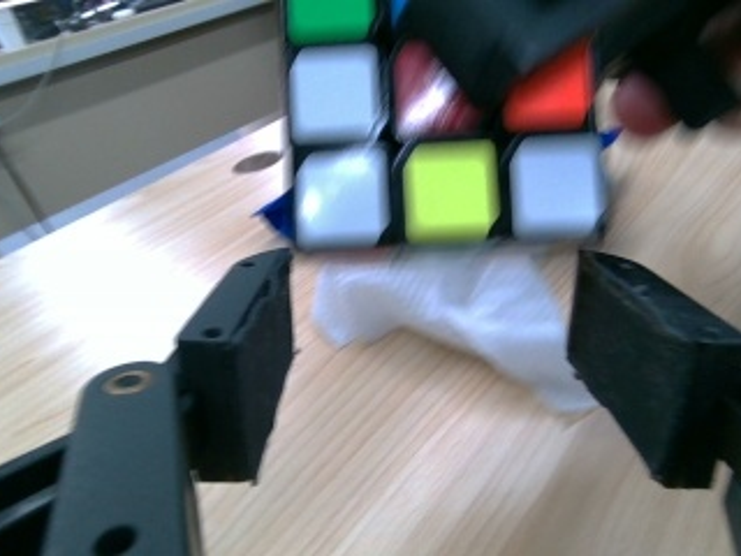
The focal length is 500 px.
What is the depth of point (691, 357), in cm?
7.0
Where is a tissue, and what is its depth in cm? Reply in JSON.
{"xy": [448, 313], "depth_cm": 21.9}
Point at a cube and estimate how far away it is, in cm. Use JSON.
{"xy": [448, 184], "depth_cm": 9.8}
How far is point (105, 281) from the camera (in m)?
0.35
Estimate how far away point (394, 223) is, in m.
0.10
